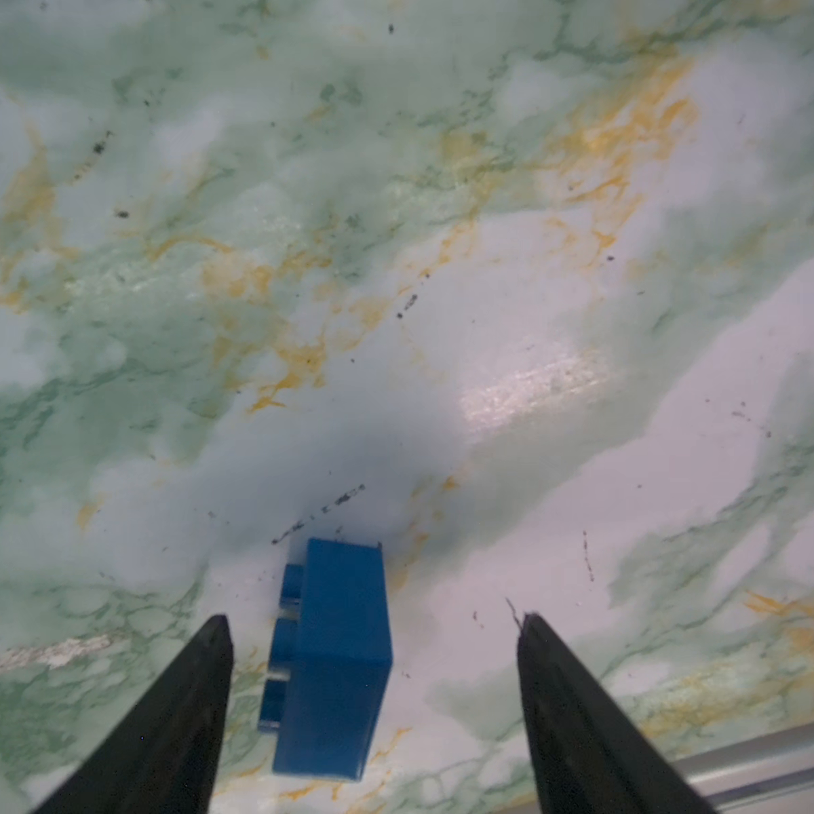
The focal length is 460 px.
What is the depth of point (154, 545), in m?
0.113
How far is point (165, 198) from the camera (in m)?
0.090
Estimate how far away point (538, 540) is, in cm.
12.0
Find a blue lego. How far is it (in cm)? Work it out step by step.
Location: (332, 648)
Edges: (270, 651), (390, 671)
Apparent size = √((390 - 270)² + (671 - 651)²) = 122 px
Real size ≈ 2.4 cm
Distance = focal length × real size / apparent size = 460 × 2.4 / 122 = 9.0 cm
